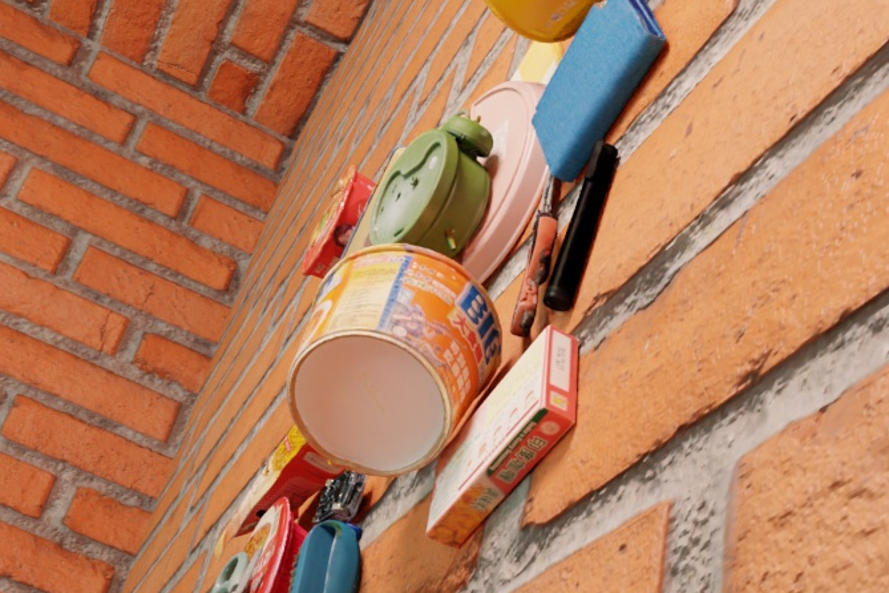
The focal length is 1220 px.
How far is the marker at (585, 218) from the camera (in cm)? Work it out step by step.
Edge pixels: (607, 144), (555, 311)
Actual size across the line of sight ≈ 12.3 cm
Size in the image = sqrt((607 - 555)^2 + (311 - 144)^2) = 175 px
Distance from the camera = focal length * actual size / size in the image = 1220 * 12.3 / 175 = 85.7 cm
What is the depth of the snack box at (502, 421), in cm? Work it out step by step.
Edge pixels: (579, 353), (426, 530)
Actual size across the line of sight ≈ 15.6 cm
Size in the image = sqrt((579 - 426)^2 + (530 - 353)^2) = 234 px
Distance from the camera = focal length * actual size / size in the image = 1220 * 15.6 / 234 = 81.3 cm
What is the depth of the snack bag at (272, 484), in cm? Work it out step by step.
Edge pixels: (314, 450), (218, 555)
Actual size across the line of sight ≈ 14.9 cm
Size in the image = sqrt((314 - 218)^2 + (555 - 450)^2) = 142 px
Distance from the camera = focal length * actual size / size in the image = 1220 * 14.9 / 142 = 128.0 cm
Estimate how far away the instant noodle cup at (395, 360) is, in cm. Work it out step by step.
Edge pixels: (395, 244), (395, 475)
Actual size across the line of sight ≈ 16.8 cm
Size in the image = 475 - 244 = 231 px
Distance from the camera = focal length * actual size / size in the image = 1220 * 16.8 / 231 = 88.7 cm
